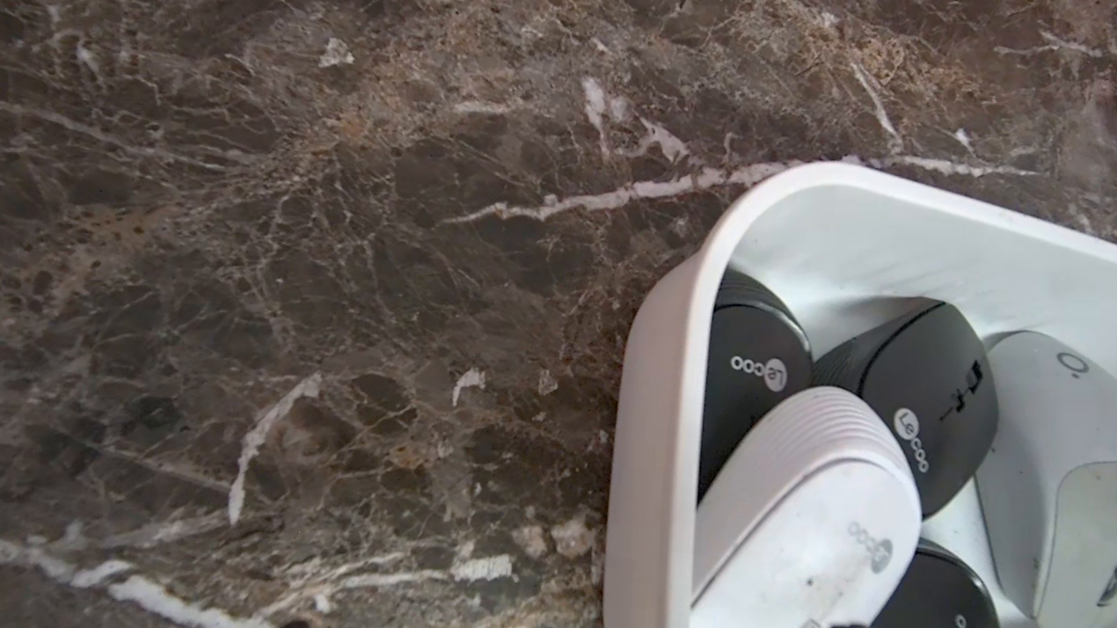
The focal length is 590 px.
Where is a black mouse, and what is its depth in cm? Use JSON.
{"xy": [913, 367], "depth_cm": 19.9}
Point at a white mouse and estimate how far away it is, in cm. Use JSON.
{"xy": [1077, 484], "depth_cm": 20.9}
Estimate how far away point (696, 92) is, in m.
0.219
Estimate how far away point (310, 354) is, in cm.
16.5
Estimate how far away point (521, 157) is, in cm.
19.3
